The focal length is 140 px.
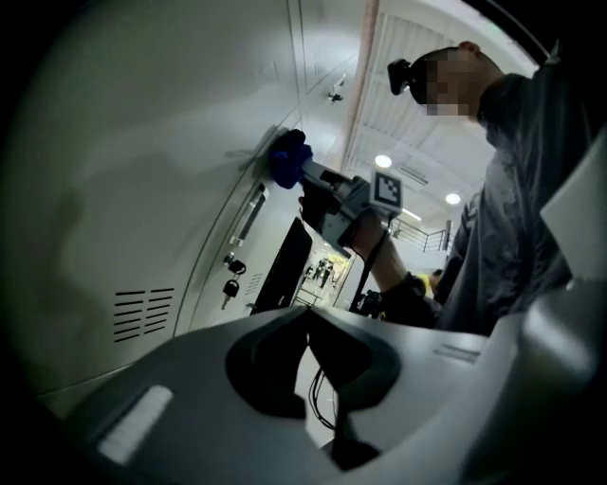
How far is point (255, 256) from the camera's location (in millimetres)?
306

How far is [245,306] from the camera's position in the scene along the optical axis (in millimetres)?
372

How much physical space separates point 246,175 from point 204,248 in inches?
4.02

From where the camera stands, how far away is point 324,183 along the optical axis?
0.687ft

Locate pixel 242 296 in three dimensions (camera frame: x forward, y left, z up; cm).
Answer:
(32.6, 15.4, -13.8)

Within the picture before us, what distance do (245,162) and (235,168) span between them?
0.016 meters

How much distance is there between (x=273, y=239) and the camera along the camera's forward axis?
14.73 inches

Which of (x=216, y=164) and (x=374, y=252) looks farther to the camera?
(x=374, y=252)

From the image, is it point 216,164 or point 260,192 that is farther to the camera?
point 260,192

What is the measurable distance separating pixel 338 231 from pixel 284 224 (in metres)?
0.217

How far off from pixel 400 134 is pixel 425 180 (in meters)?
1.601

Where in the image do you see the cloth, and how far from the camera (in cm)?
(287, 158), 19.3 cm

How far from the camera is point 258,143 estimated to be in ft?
0.498

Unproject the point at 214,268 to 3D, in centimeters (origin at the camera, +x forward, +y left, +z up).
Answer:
(18.1, 12.6, -3.8)

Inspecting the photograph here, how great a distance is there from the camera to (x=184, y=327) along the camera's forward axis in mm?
147

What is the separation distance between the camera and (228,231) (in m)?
0.180

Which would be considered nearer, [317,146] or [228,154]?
[228,154]

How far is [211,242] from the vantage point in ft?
0.509
